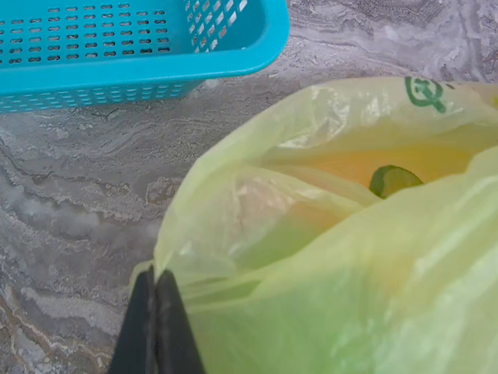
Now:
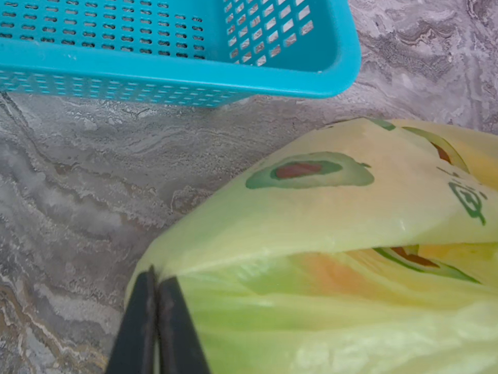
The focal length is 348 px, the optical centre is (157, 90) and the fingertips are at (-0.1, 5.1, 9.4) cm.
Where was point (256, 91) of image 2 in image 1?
[202, 77]
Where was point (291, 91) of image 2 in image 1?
[228, 72]
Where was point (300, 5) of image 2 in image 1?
out of view
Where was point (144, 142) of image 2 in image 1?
[115, 142]
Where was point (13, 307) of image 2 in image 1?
[4, 312]
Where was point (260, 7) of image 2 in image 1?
out of view
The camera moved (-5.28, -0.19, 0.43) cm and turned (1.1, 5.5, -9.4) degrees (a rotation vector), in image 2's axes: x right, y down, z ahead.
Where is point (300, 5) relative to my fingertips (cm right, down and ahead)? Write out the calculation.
Match in image 1: out of view, so can't triangulate
Depth ≈ 21.9 cm
Right of the camera ≈ 9.0 cm
Down from the camera ≈ -5.0 cm
From the fingertips = (right, down, depth) - fingertips = (9.0, -5.0, 21.9) - (-0.1, 5.1, 9.4) = (9.1, -10.1, 12.5) cm
Would the fingertips close on that exact spot? no
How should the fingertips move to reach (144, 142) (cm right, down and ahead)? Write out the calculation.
Match in image 1: (115, 142)
Lens distortion: small
Corrected for the turn = (115, 142) rotated by (-1.1, -5.5, 9.4) degrees = (72, 139)
Parallax in x = 72 - 144 = -72 px
Pixels from centre = 72 - 157 = -85 px
Depth = (focal length × move right - pixels from centre × move ahead) / parallax = (348 × (-5.28) - (-85) × 0.43) / (-72) = (-1837.44 - (-36.55)) / (-72) = -1800.89 / (-72) = 25.0 cm
Right of the camera ≈ -0.9 cm
Down from the camera ≈ 3.5 cm
From the fingertips = (right, down, depth) - fingertips = (-0.9, 3.5, 25.0) - (-0.1, 5.1, 9.4) = (-0.8, -1.6, 15.6) cm
Would the fingertips close on that exact spot? no
